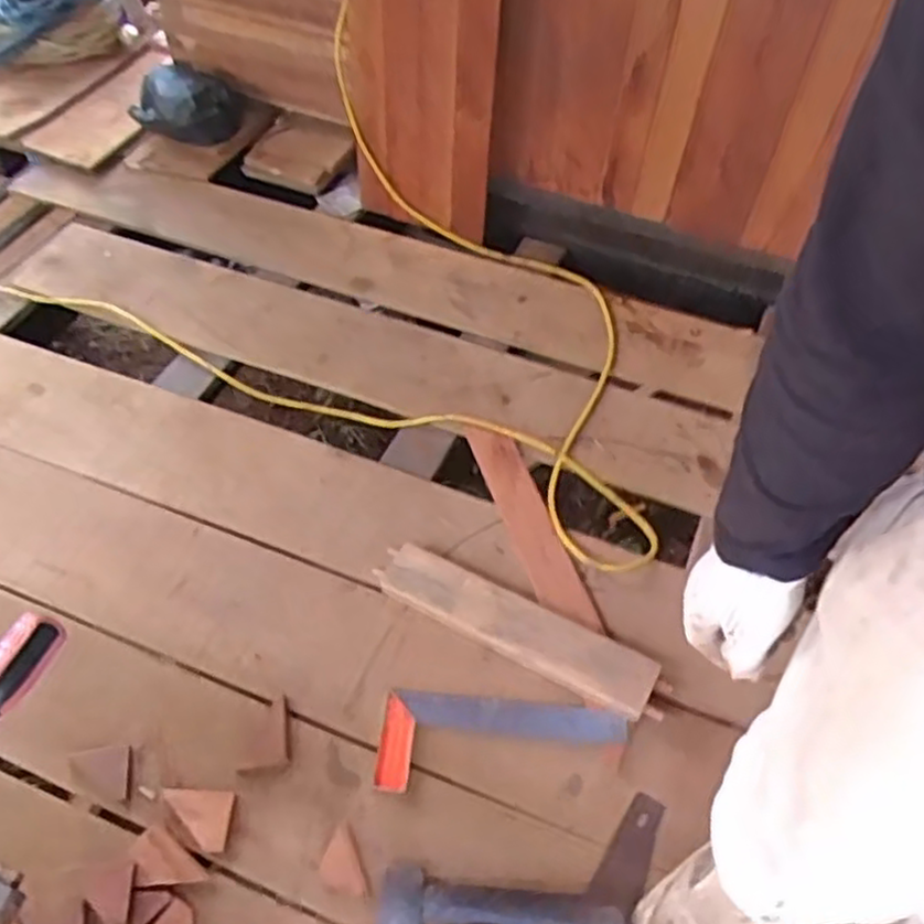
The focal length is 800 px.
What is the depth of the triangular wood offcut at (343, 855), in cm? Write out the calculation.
Opposite edges: (340, 823), (362, 897)
Physical size ≈ 8.7 cm
Size in pixels = sqrt((362 - 340)^2 + (897 - 823)^2) = 77 px
Depth = focal length * physical size / size in pixels = 800 * 8.7 / 77 = 90.4 cm
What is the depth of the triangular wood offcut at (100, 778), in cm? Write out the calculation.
Opposite edges: (70, 772), (131, 772)
Physical size ≈ 7.3 cm
Size in pixels = 131 - 70 = 61 px
Depth = focal length * physical size / size in pixels = 800 * 7.3 / 61 = 95.7 cm
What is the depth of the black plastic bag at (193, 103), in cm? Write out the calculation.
Opposite edges: (141, 85), (239, 127)
Physical size ≈ 23.3 cm
Size in pixels = sqrt((239 - 141)^2 + (127 - 85)^2) = 107 px
Depth = focal length * physical size / size in pixels = 800 * 23.3 / 107 = 174.2 cm
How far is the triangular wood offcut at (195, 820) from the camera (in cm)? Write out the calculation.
Opposite edges: (160, 796), (235, 796)
Physical size ≈ 8.7 cm
Size in pixels = 235 - 160 = 75 px
Depth = focal length * physical size / size in pixels = 800 * 8.7 / 75 = 92.8 cm
